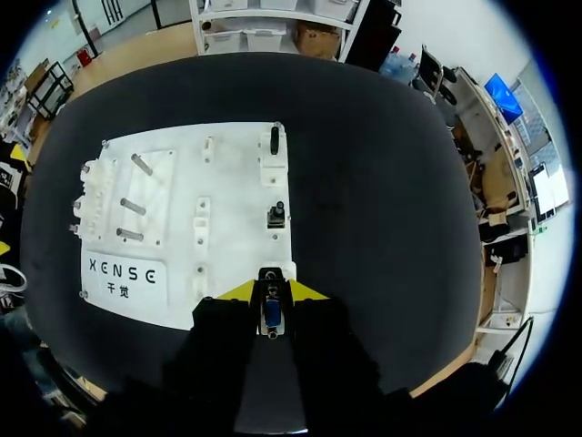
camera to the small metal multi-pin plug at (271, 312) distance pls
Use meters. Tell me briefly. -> Estimated at 0.098 metres.
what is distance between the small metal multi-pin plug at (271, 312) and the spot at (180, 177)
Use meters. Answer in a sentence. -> My estimate is 0.181 metres.
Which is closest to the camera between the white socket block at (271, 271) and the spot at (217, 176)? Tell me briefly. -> the white socket block at (271, 271)
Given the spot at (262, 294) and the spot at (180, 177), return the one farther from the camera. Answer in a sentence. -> The spot at (180, 177) is deeper.
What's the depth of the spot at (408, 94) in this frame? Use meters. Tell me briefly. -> 0.324 metres or so.
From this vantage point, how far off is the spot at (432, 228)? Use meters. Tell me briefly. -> 0.233 metres.
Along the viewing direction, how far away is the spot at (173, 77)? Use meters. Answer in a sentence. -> That's 0.254 metres.
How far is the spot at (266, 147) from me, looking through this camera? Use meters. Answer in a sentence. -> The spot at (266, 147) sits about 0.201 metres away.
